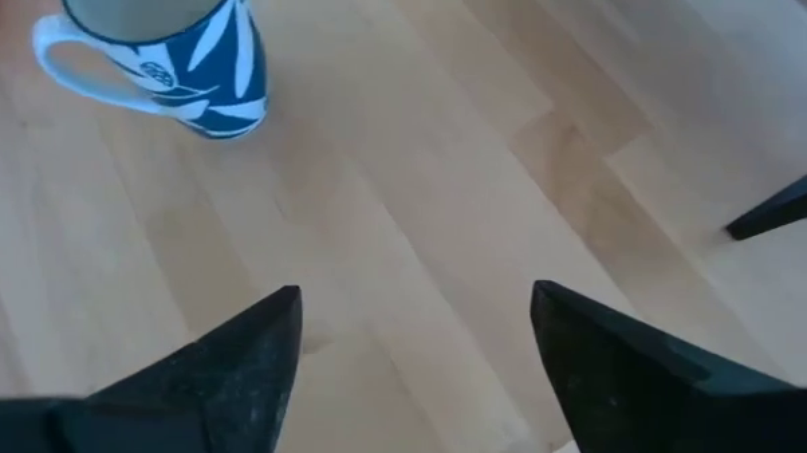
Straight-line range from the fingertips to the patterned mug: 0.176 meters.
